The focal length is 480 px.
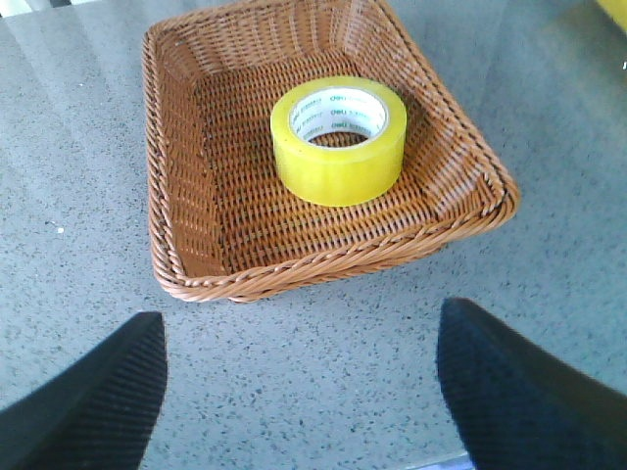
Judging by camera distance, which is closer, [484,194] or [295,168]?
[484,194]

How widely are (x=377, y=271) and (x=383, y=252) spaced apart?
7.3 cm

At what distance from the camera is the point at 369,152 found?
356 mm

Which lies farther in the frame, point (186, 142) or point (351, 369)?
point (186, 142)

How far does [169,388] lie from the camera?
12.49 inches

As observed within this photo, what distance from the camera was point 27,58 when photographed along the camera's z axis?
585 millimetres

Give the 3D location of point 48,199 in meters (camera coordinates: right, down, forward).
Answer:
(-0.238, -0.012, 0.433)

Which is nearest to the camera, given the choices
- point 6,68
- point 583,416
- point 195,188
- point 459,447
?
point 583,416

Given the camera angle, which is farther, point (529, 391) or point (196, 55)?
point (196, 55)

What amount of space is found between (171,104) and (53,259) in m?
0.165

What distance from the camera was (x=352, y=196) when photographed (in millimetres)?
378

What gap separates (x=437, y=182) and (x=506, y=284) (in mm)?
92

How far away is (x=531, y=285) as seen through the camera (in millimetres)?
350

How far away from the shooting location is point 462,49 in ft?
1.775

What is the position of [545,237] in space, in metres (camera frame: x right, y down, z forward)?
(0.179, 0.019, 0.376)

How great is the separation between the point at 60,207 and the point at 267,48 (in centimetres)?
26.2

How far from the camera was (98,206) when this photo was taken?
0.424 m

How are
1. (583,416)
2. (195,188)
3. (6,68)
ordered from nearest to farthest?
(583,416) → (195,188) → (6,68)

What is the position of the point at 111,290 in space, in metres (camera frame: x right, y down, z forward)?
(-0.155, 0.059, 0.368)

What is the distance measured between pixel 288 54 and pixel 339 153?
21.7 cm

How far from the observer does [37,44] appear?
23.74 inches

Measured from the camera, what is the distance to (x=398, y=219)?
37.7 cm
